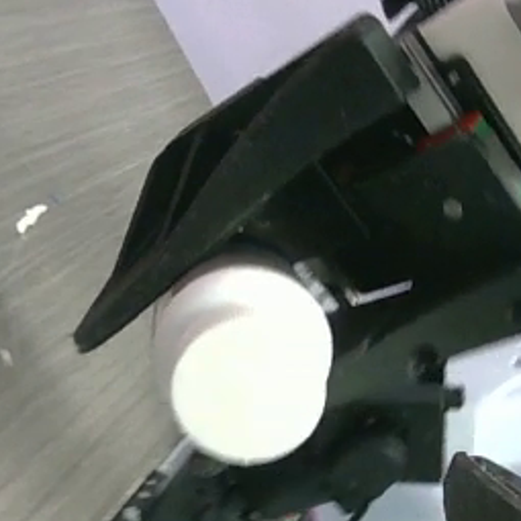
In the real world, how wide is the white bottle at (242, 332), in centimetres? Around 4.4 cm, I'd say.
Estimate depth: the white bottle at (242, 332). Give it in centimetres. Approximately 19.4 cm.
